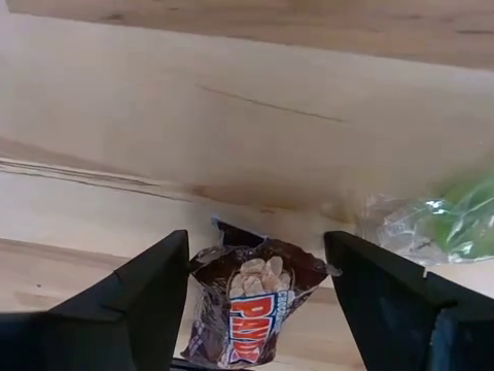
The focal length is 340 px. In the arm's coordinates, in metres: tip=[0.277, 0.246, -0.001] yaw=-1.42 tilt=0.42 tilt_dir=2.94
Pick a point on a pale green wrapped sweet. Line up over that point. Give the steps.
Pale green wrapped sweet: pixel (474, 216)
Going straight down, the gripper lands at: (266, 243)
Gap right in the picture ~ 0.059 m
Gap up in the picture ~ 0.016 m
Picture right, in the arm's axes = (cos(yaw), sin(yaw)) = (cos(-1.42), sin(-1.42)) = (0.150, -0.989)
Picture up, in the arm's axes = (-sin(yaw), cos(yaw)) = (0.989, 0.150)
Move = gap right * picture right + gap up * picture up = 0.059 * (0.150, -0.989) + 0.016 * (0.989, 0.150) = (0.025, -0.056) m
Target = tip + move = (0.277, 0.246) + (0.025, -0.056) = (0.302, 0.190) m
Length of the move = sqrt(0.025**2 + (-0.056)**2) = 0.061 m
Lined up already (within 0.02 m)? 0.061 >= 0.02, so no
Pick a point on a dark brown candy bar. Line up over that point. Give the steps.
Dark brown candy bar: pixel (253, 299)
Going straight down, the gripper lands at: (266, 243)
Gap right in the picture ~ -0.001 m
Gap up in the picture ~ 0.005 m, after correcting for the viewing angle (in raw pixels, the point is below the landing spot)
Picture right, in the arm's axes = (cos(yaw), sin(yaw)) = (cos(-1.42), sin(-1.42)) = (0.150, -0.989)
Picture up, in the arm's axes = (-sin(yaw), cos(yaw)) = (0.989, 0.150)
Move = gap right * picture right + gap up * picture up = -0.001 * (0.150, -0.989) + 0.005 * (0.989, 0.150) = (0.005, 0.002) m
Target = tip + move = (0.277, 0.246) + (0.005, 0.002) = (0.282, 0.248) m
Length of the move = sqrt(0.005**2 + 0.002**2) = 0.005 m
Lined up already (within 0.02 m)? 0.005 < 0.02, so yes
